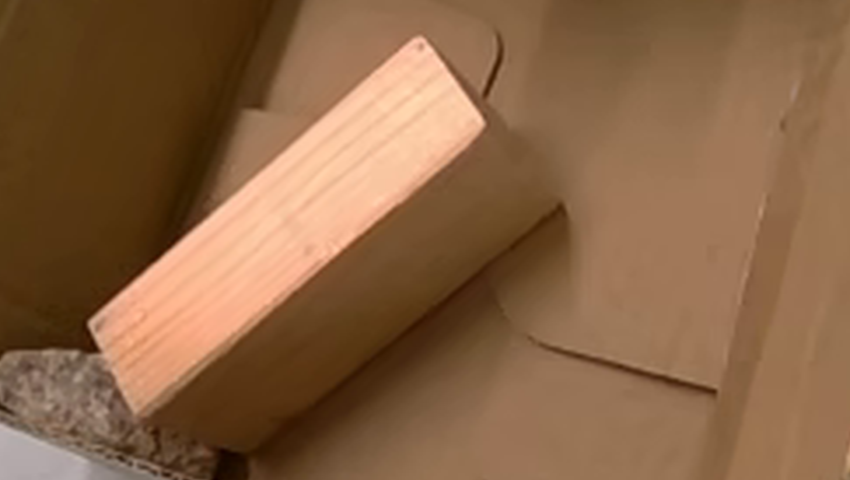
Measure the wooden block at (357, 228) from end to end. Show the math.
Actual size ≈ 12.1 cm
Edges: (138, 412), (487, 121)
Size in the image = √((487 - 138)² + (412 - 121)²) = 454 px
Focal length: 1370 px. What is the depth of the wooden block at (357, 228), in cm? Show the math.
Distance = focal length × actual size / size in the image = 1370 × 12.1 / 454 = 36.5 cm
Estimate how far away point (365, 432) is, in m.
0.402
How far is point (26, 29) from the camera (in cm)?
38.4
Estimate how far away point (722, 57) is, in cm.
38.5
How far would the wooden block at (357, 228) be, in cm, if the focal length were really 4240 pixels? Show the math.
Distance = focal length × actual size / size in the image = 4240 × 12.1 / 454 = 113.0 cm
